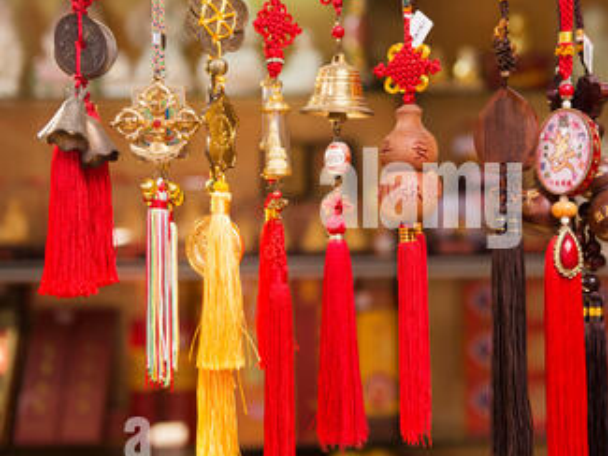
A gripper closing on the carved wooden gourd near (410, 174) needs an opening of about 2.2 cm.
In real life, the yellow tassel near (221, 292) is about 7.5 cm long.
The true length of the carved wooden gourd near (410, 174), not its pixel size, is 4.8 cm.
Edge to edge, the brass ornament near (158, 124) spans 3.1 cm.
